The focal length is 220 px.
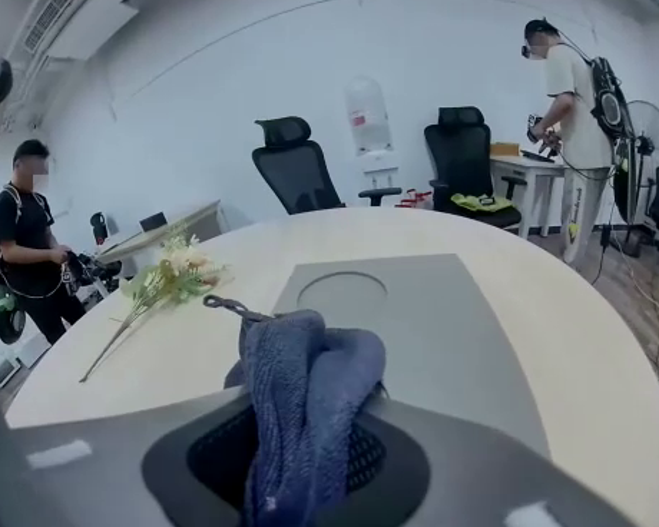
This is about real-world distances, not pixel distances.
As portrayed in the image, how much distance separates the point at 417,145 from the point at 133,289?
1.939 m

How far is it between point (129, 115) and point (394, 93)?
8.260 ft

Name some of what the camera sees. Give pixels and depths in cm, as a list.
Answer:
- dark blue cloth [304, 404]: 6.8 cm
- flat grey box [433, 340]: 14.3 cm

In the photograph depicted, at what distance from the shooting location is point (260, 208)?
1876 mm

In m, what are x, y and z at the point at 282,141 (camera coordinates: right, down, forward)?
(-0.219, -0.628, 1.003)

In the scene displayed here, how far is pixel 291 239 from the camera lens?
0.491 m

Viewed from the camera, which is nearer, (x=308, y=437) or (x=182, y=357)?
(x=308, y=437)

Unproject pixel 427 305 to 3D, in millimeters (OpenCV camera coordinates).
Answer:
(81, 34, 172)

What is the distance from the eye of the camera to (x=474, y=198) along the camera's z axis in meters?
1.490

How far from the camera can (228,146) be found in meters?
1.626

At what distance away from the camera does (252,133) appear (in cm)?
158.1

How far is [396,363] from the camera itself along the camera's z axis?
0.132m

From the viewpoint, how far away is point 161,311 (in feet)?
0.979

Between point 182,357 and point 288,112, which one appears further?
point 288,112

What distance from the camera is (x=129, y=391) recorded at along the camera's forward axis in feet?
0.516

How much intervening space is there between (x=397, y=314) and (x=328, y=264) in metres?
0.107

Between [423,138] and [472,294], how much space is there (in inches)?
71.86
